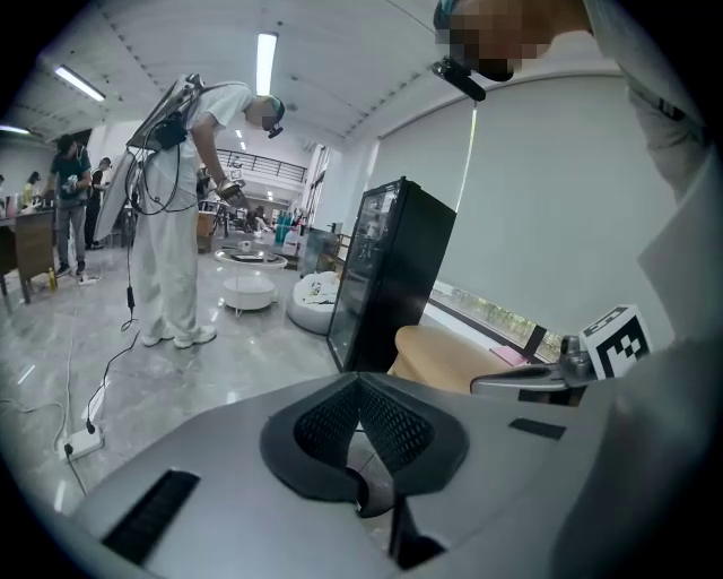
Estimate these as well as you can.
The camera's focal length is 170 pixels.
The distance between the lens and pixel (456, 329) is 1024 millimetres.
Pixel (214, 328) is farther from the camera than the tall black cabinet near (384, 271) by 215 millimetres.
The Euclidean distance from pixel (253, 202) to the tall black cabinet near (384, 271) measures 6274 millimetres.
From where the picture was taken, pixel (377, 426) is about 83 millimetres away.
The real-world distance between pixel (456, 329) and pixel (397, 274) is approximately 635 millimetres.
In camera coordinates, pixel (333, 297) has a depth of 1515 millimetres.
Pixel (377, 426) lies at a distance from pixel (214, 328) of about 1322 millimetres.
Pixel (307, 144) appears at a camera distance of 4526 millimetres.
